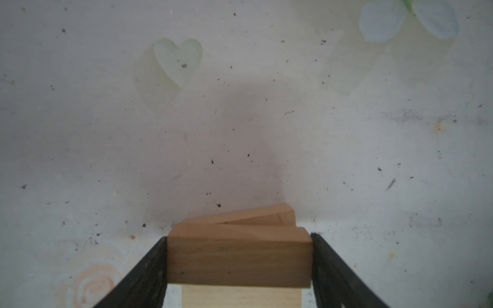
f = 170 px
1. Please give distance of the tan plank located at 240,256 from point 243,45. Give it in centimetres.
12.8 centimetres.
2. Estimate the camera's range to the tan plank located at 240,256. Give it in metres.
0.087 metres.
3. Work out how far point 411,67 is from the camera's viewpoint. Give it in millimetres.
138 millimetres.
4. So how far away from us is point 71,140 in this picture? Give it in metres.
0.116 metres.
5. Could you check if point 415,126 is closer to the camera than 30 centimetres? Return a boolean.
True
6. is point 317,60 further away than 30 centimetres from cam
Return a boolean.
False
